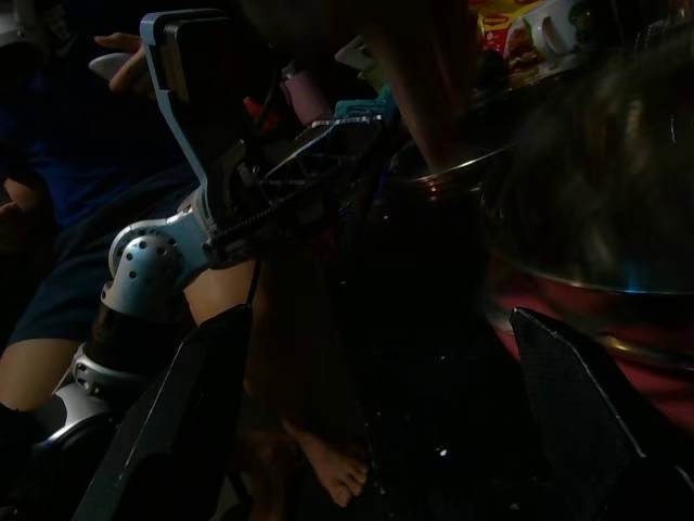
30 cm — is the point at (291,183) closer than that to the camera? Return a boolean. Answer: True
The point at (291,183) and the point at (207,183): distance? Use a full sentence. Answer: Taking depth into account, the point at (291,183) and the point at (207,183) are 6.0 cm apart.
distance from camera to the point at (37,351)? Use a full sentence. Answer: In camera coordinates, the point at (37,351) has a depth of 60.9 cm.
